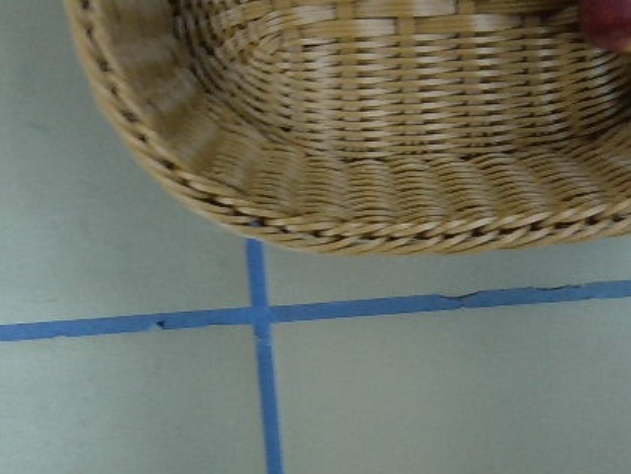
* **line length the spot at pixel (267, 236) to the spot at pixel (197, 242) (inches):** 3.3
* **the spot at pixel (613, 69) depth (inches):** 14.5
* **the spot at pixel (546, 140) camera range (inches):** 14.7
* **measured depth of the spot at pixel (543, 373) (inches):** 16.2
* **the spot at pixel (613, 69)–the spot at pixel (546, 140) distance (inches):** 1.9
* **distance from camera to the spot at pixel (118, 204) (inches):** 14.8
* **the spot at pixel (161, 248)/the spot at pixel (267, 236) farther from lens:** spot at pixel (161, 248)
